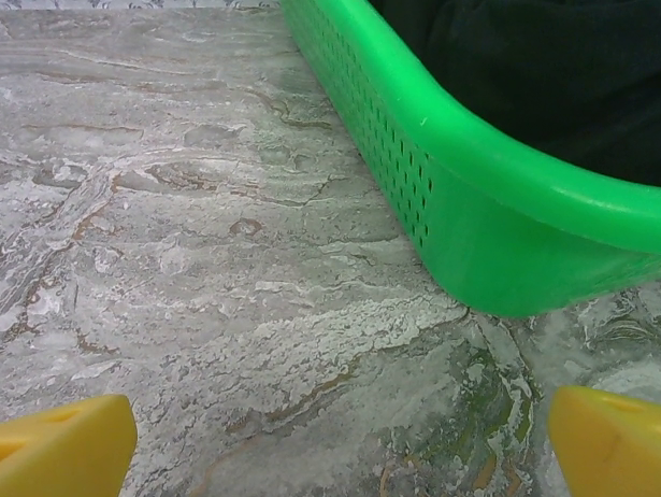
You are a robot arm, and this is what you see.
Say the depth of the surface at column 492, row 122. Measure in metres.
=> 0.141 m
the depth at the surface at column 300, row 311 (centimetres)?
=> 17.3 cm
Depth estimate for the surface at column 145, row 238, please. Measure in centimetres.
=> 19.4 cm
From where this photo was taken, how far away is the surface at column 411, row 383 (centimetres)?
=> 15.6 cm
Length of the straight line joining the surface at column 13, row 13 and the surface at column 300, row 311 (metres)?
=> 0.354 m
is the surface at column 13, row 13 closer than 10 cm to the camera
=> no
